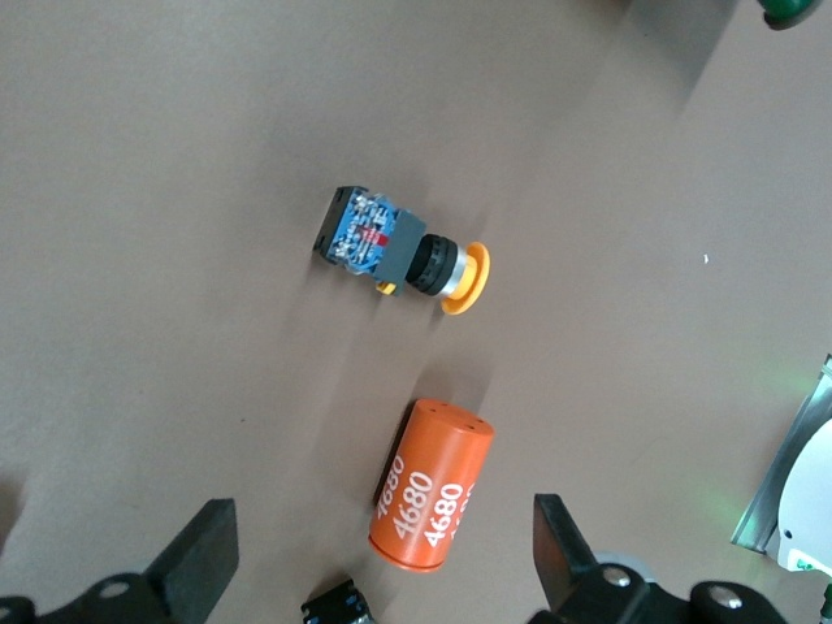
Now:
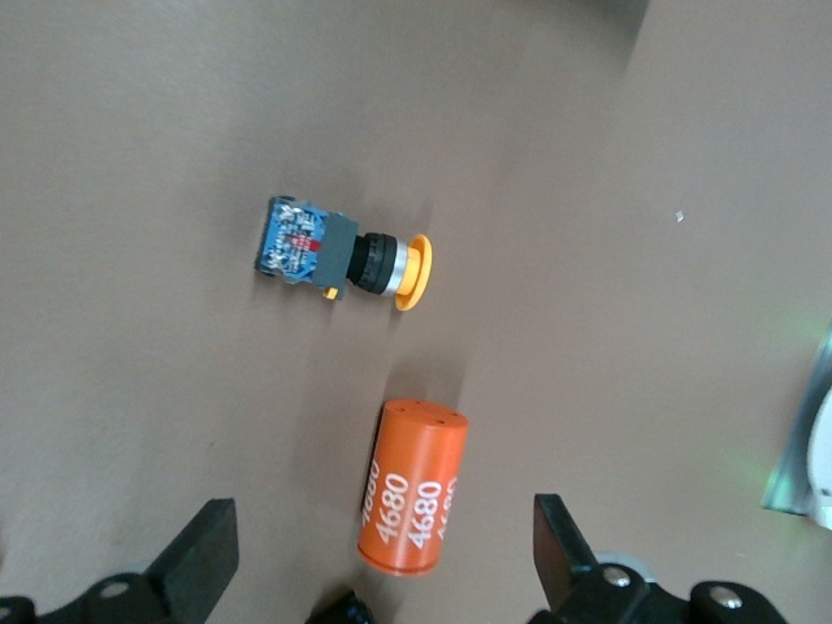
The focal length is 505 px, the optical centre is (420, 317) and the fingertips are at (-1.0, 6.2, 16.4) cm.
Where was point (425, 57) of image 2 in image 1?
[506, 70]
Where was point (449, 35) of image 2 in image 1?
[530, 52]
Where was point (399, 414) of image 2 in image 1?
[431, 414]
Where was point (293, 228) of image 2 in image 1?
[365, 219]
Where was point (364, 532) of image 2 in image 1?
[378, 524]
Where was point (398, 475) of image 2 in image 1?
[424, 474]
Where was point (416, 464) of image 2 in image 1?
[442, 465]
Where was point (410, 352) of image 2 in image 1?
[443, 355]
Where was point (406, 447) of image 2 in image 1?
[434, 448]
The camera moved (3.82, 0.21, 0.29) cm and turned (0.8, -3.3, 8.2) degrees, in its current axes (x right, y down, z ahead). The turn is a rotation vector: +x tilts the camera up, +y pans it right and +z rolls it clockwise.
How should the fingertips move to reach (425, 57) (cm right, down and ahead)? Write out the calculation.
Match in image 1: (506, 70)
Lens distortion: small
Corrected for the turn = (506, 70) rotated by (-0.8, 3.3, -8.2) degrees = (500, 65)
Parallax in x = 500 - 425 = 75 px
Pixels from centre = 500 - 420 = 80 px
Depth = (focal length * move right - pixels from centre * move ahead) / parallax = (505 * 3.82 - 80 * 0.29) / 75 = (1929.1 - 23.2) / 75 = 1905.9 / 75 = 25.4 cm
Right of the camera = (x - centre x) * depth / focal length = (425 - 420) * 25.4 / 505 = 0.3 cm
Down from the camera = (y - centre y) * depth / focal length = (57 - 317) * 25.4 / 505 = -13.1 cm
From the fingertips = (right, down, depth) - fingertips = (0.3, -13.1, 25.4) - (-1.0, 6.2, 16.4) = (1.3, -19.3, 9.0) cm
Between the fingers? no
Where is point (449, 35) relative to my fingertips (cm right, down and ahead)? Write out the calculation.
Match in image 1: (530, 52)
Lens distortion: small
Corrected for the turn = (530, 52) rotated by (-0.8, 3.3, -8.2) degrees = (521, 43)
Parallax in x = 521 - 449 = 72 px
Pixels from centre = 521 - 420 = 101 px
Depth = (focal length * move right - pixels from centre * move ahead) / parallax = (505 * 3.82 - 101 * 0.29) / 72 = (1929.1 - 29.29) / 72 = 1899.81 / 72 = 26.4 cm
Right of the camera: about 1.5 cm
Down from the camera: about -14.9 cm
From the fingertips = (right, down, depth) - fingertips = (1.5, -14.9, 26.4) - (-1.0, 6.2, 16.4) = (2.5, -21.1, 10.0) cm
Between the fingers? no
